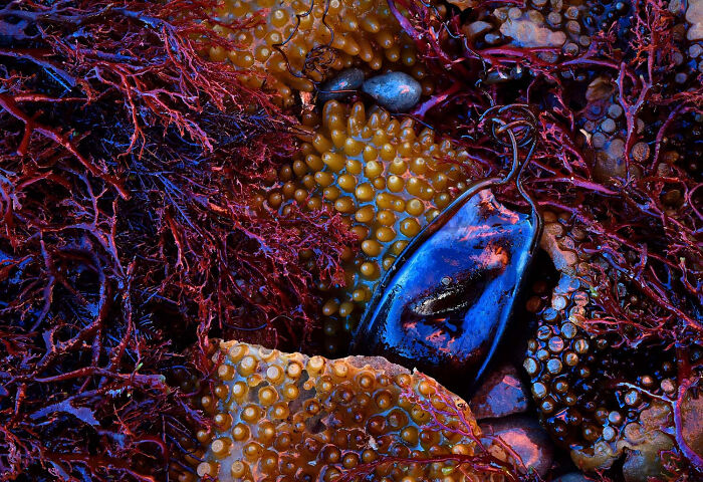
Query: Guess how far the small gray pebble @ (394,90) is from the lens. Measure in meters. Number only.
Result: 0.24
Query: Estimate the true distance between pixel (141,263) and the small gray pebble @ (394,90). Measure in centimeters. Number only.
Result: 8
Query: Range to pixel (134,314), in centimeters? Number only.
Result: 21
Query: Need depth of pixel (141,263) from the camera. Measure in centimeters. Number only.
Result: 22
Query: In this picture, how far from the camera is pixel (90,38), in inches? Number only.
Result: 8
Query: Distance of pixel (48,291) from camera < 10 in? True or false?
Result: true
